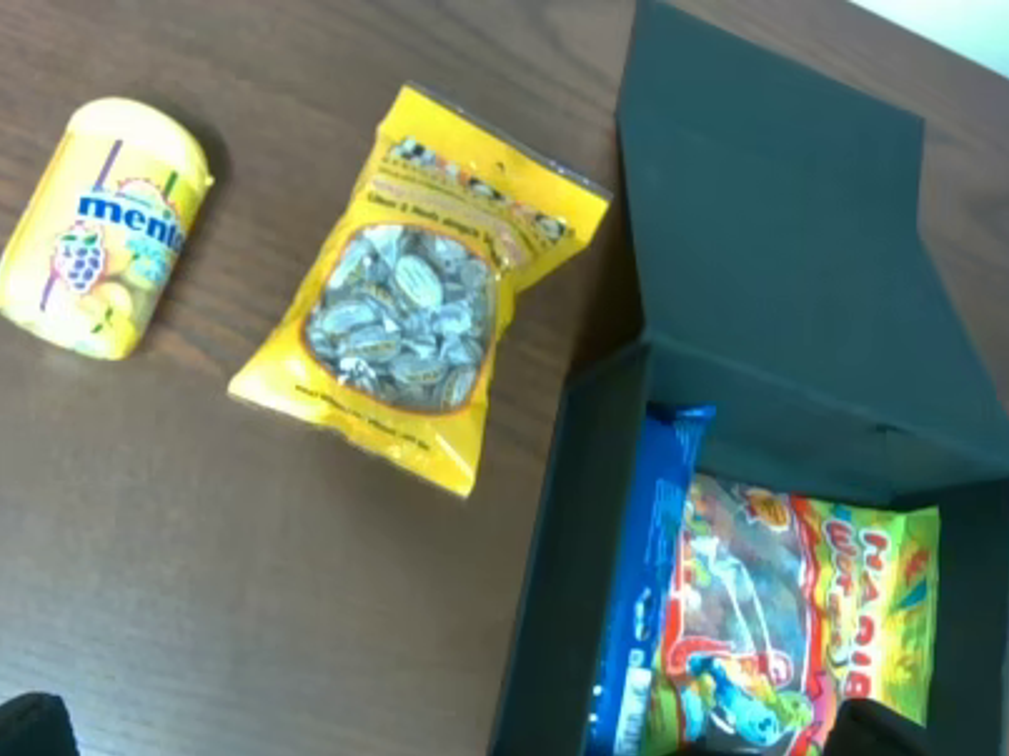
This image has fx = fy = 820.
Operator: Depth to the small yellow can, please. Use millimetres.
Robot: The depth is 300 millimetres.
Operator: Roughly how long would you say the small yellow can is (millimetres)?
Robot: Roughly 97 millimetres at its longest.
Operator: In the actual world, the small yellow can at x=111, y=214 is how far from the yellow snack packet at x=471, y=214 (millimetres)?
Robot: Roughly 150 millimetres.
